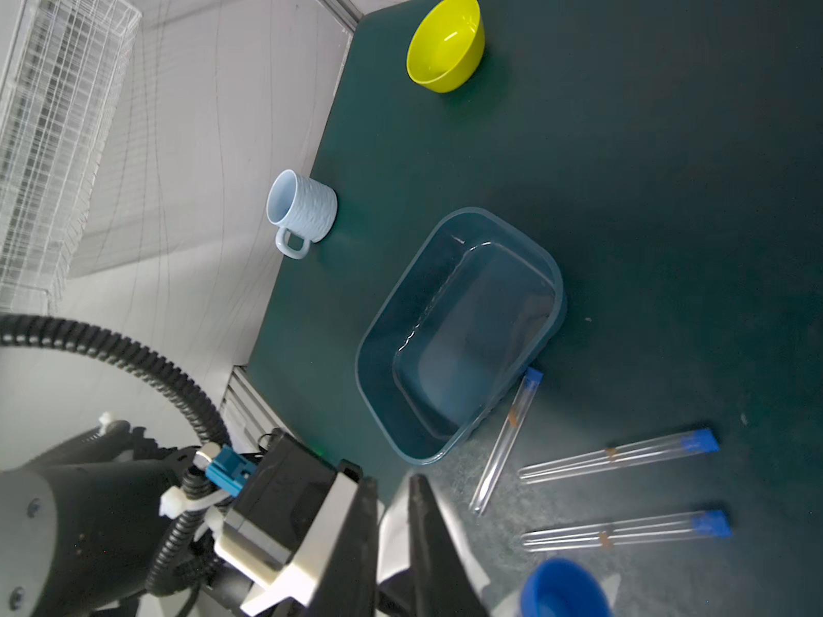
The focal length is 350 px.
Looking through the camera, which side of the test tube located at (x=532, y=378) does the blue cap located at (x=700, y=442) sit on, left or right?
right

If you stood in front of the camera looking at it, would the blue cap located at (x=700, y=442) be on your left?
yes

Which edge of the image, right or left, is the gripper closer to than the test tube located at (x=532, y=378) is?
left

